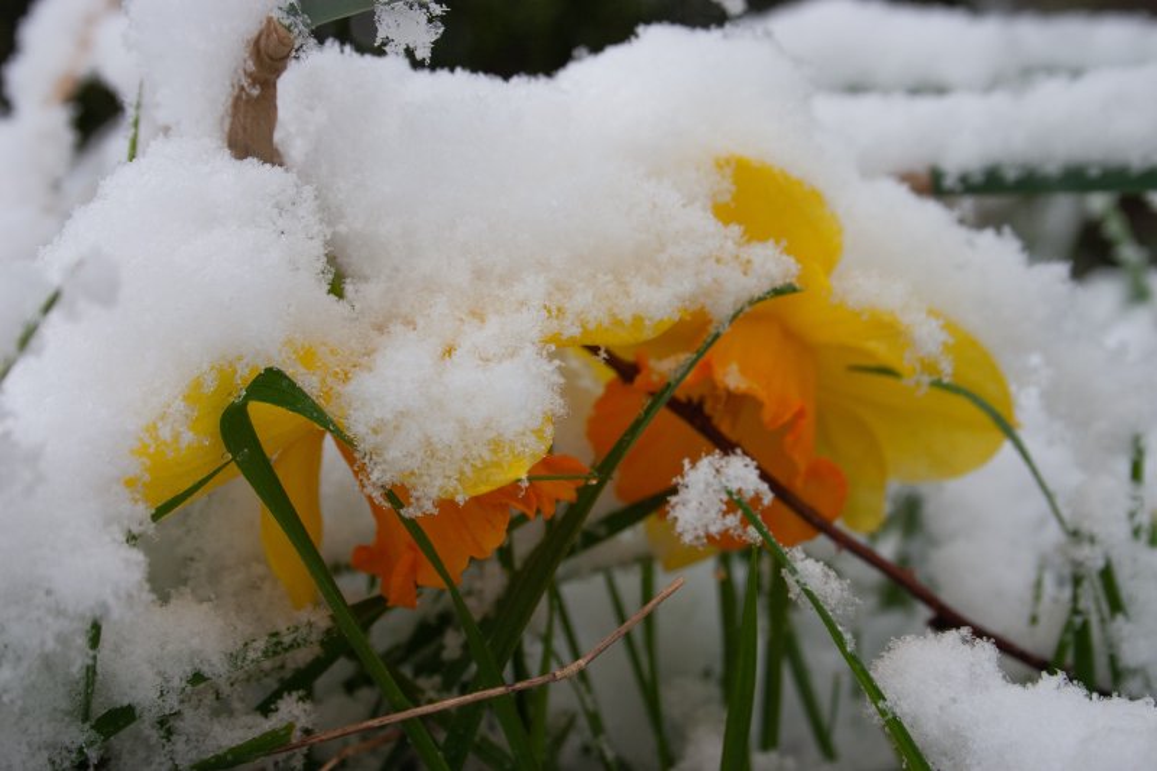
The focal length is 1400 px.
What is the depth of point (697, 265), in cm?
22.9
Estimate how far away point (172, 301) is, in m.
0.20
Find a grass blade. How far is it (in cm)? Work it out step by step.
Position in the image: (569, 535)
Endpoints: (447, 748), (786, 284)
Apparent span = √((786 − 447)² + (748 − 284)²) = 575 px
Real span ≈ 9.1 cm
Distance from the camera = focal length × real span / apparent span = 1400 × 9.1 / 575 = 22.2 cm
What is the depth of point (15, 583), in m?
0.19
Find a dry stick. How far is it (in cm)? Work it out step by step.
Position in the image: (830, 528)
Endpoints: (587, 346), (1052, 667)
Apparent span = √((1052 − 587)² + (667 − 346)²) = 565 px
Real span ≈ 10.0 cm
Distance from the camera = focal length × real span / apparent span = 1400 × 10.0 / 565 = 24.8 cm
